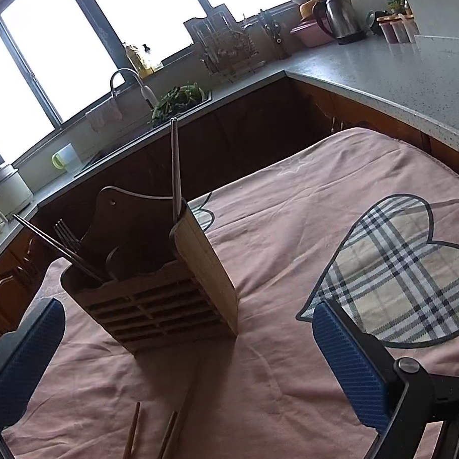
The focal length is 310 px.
Assuming grippers parked at each side edge of the image and the closer one picks things up, will the right gripper pick up the kettle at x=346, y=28? Return JSON. Answer: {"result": "yes"}
If this picture were projected onto a screen, which side would the kettle be on for the audience in front: right or left? Return JSON. Answer: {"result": "right"}
